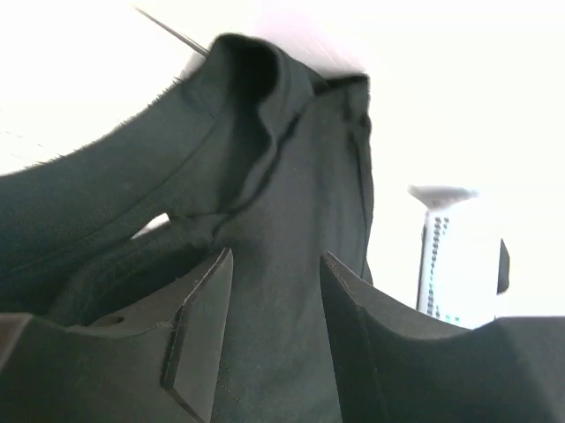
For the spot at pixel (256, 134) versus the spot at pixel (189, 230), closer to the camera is the spot at pixel (189, 230).
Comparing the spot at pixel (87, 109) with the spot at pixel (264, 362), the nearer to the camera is the spot at pixel (87, 109).
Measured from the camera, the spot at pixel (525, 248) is 674 mm away.
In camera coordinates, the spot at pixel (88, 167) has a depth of 103 mm.
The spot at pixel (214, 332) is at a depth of 113 mm.
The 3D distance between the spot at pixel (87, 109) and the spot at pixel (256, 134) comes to 78 mm.
